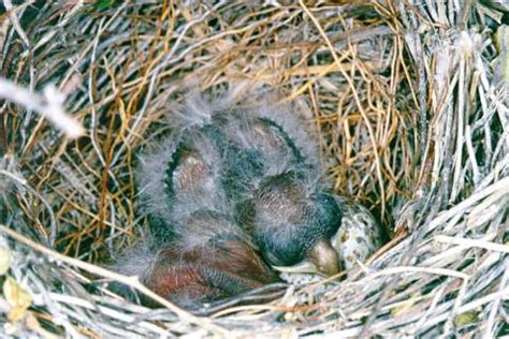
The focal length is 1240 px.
direct distance the spot at pixel 386,139–the speckled egg at pixel 344,242: 1.1 inches
depth of the speckled egg at pixel 344,242: 9.3 inches
distance between the spot at pixel 133,15 and the spot at pixel 214,180: 1.6 inches
